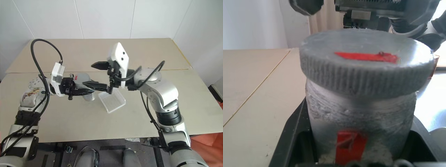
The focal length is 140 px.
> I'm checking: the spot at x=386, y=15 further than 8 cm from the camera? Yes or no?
yes
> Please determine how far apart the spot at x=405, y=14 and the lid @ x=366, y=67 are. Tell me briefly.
That's roughly 7.6 cm.
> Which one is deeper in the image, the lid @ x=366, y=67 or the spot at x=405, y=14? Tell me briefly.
I think the spot at x=405, y=14.
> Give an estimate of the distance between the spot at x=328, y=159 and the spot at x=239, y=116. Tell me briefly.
I'd say 26.2 cm.
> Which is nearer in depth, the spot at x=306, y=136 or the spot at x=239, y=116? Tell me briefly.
The spot at x=306, y=136 is closer.
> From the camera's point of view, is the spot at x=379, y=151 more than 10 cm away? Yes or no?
no
